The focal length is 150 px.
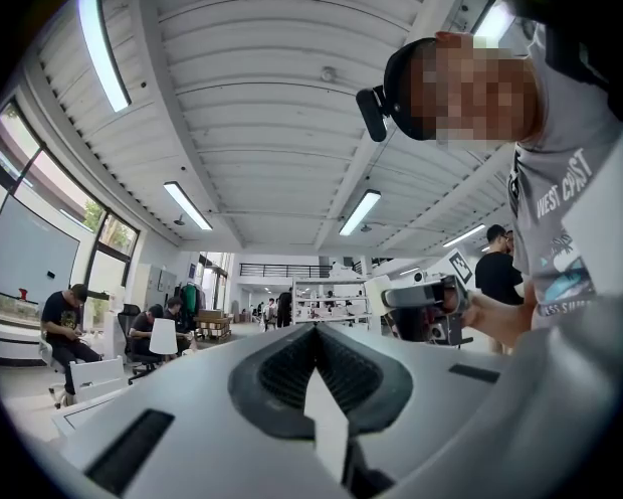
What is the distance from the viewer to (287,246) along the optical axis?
3.96 meters

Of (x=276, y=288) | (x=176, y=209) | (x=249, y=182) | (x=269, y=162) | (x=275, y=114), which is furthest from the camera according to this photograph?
(x=276, y=288)

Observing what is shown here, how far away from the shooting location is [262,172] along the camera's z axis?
1.81m

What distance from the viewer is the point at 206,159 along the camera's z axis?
148.4 cm

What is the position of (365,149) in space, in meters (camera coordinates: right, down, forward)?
(0.562, -1.045, 1.372)

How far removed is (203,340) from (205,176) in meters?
3.85

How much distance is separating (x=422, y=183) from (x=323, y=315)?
3121mm

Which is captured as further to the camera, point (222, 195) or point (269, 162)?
point (222, 195)

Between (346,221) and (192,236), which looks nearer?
(346,221)

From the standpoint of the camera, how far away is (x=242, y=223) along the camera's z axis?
2970mm

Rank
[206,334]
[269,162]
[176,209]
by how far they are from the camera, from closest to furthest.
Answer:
[269,162]
[176,209]
[206,334]

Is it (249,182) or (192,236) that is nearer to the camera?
(249,182)

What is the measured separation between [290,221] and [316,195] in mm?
892

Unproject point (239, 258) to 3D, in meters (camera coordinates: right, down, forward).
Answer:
(-2.530, 0.300, 5.035)

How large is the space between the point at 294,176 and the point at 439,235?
4275 mm

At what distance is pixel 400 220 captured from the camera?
2.97 metres

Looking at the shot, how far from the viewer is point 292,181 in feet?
6.54

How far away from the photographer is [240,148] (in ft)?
4.73

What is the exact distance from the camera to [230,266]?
15.873 feet

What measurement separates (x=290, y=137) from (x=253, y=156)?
50.5cm

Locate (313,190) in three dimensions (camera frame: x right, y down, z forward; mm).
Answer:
(24, -882, 2186)

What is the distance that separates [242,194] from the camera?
216.7 cm

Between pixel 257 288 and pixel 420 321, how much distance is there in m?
5.45
